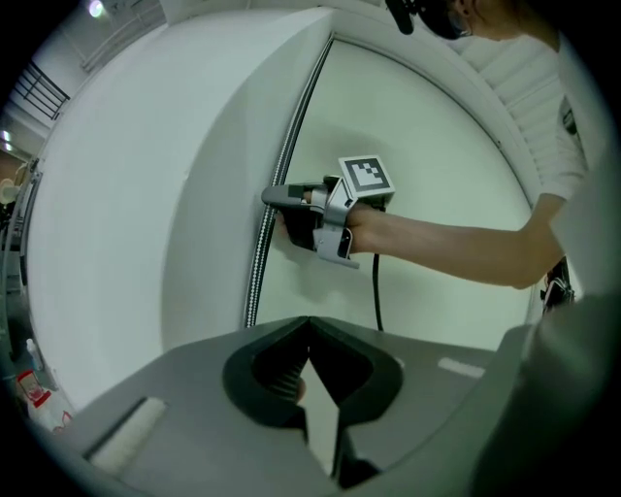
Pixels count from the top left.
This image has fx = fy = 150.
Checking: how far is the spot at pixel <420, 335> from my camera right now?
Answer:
Close to 0.29 meters.
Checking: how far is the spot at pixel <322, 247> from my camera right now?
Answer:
Close to 0.19 meters.
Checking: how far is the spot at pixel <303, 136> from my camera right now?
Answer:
Close to 0.31 meters.
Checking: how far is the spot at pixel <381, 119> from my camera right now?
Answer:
Close to 0.35 meters.
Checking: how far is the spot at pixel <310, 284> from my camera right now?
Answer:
Close to 0.28 meters.
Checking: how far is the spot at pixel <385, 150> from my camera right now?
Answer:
Close to 0.33 meters.
